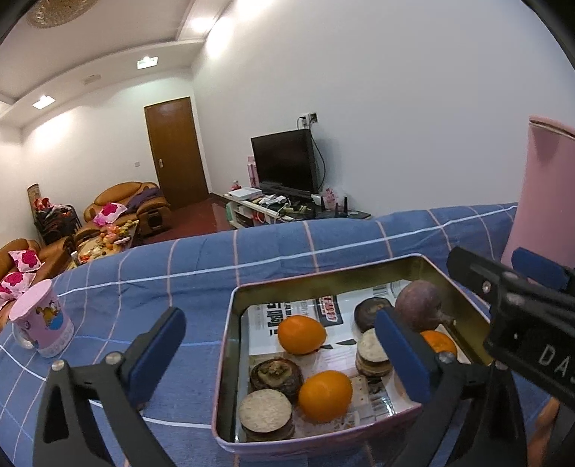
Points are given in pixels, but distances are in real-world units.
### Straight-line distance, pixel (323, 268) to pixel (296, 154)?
around 141.3 cm

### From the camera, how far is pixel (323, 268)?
around 25.0 cm

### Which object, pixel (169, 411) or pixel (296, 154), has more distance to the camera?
pixel (296, 154)

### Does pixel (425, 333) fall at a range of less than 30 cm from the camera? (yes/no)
yes

